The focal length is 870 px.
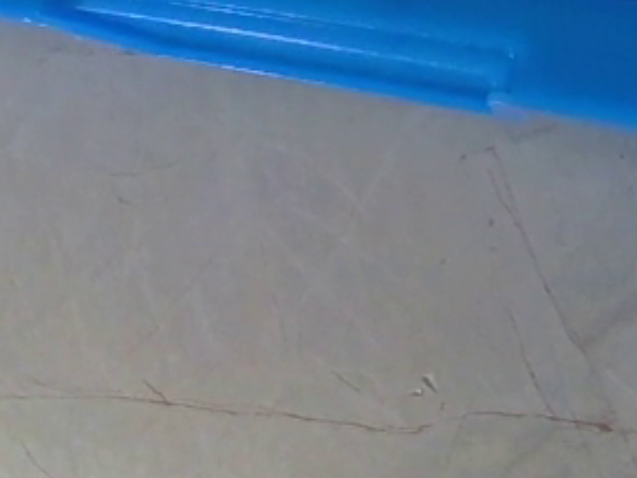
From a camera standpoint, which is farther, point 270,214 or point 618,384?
point 270,214

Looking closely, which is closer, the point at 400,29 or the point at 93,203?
the point at 400,29

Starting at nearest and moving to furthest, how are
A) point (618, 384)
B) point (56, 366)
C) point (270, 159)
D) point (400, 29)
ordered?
point (400, 29)
point (618, 384)
point (270, 159)
point (56, 366)

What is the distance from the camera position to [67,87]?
0.666 ft

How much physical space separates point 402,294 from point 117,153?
0.073 meters

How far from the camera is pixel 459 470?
178 mm

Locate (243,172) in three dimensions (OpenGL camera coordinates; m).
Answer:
(-0.017, 0.014, -0.190)

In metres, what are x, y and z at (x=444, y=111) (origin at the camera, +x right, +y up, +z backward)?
(0.024, 0.025, -0.175)

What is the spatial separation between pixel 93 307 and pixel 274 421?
0.052m

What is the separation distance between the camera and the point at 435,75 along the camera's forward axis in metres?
0.127

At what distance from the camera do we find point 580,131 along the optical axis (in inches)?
6.58

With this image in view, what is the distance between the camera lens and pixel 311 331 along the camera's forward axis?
0.612 ft

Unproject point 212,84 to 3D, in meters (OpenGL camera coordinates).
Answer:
(-0.023, 0.033, -0.191)

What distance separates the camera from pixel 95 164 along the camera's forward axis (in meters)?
0.202

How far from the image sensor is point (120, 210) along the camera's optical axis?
201mm

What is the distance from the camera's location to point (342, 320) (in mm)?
184

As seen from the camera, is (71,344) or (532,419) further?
(71,344)

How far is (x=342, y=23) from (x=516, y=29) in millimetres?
23

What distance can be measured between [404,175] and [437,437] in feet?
0.178

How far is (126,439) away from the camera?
0.204 metres

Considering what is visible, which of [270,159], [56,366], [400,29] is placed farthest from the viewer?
[56,366]

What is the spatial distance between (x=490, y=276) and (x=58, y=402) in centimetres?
11.0

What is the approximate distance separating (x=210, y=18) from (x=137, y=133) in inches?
2.80
